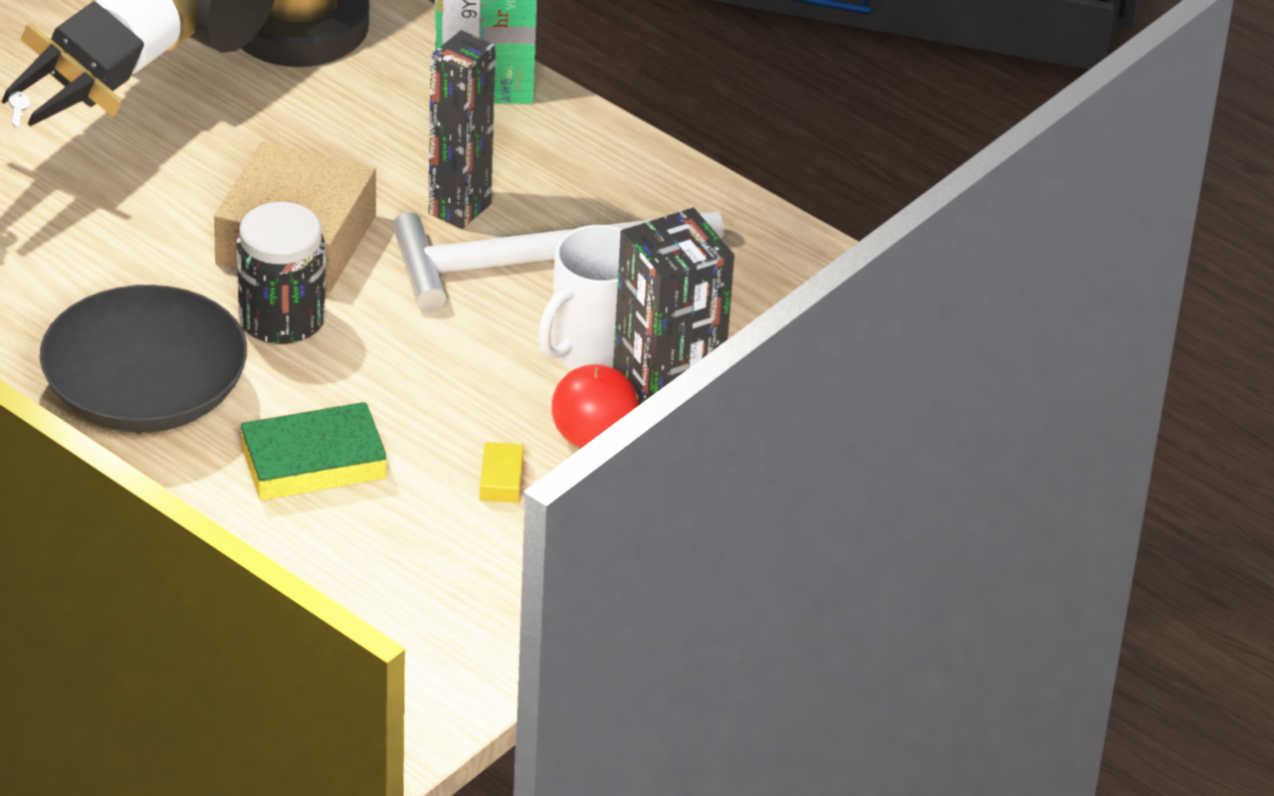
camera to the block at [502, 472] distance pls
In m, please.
3.48 metres
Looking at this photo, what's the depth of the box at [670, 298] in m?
3.44 metres
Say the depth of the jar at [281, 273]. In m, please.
3.55 metres
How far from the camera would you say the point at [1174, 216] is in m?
3.44 metres
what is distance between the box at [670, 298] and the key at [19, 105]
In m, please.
0.63 metres
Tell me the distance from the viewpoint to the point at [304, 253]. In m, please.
3.55 metres
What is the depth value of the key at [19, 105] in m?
3.63 metres
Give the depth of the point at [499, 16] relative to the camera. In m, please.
3.82 metres
